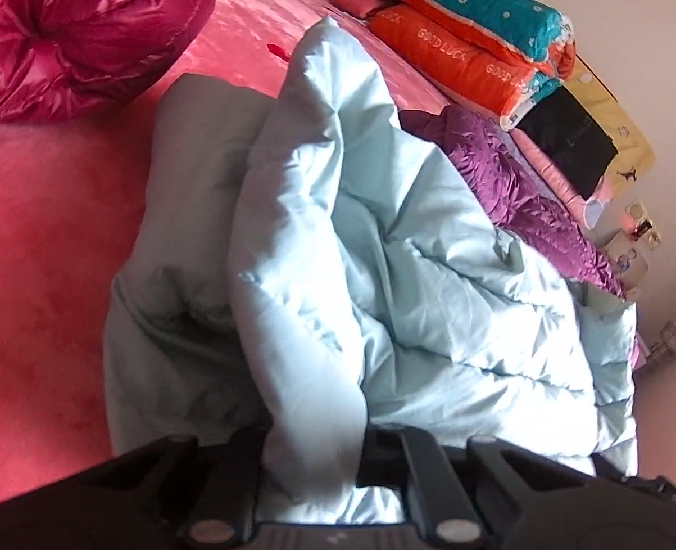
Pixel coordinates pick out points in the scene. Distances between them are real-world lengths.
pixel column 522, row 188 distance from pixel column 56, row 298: 61.7 centimeters.
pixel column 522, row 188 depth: 58.9 centimeters.
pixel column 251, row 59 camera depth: 40.0 centimeters.
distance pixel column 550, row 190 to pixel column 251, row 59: 122.6 centimeters.
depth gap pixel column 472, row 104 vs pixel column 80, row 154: 103.8 centimeters.
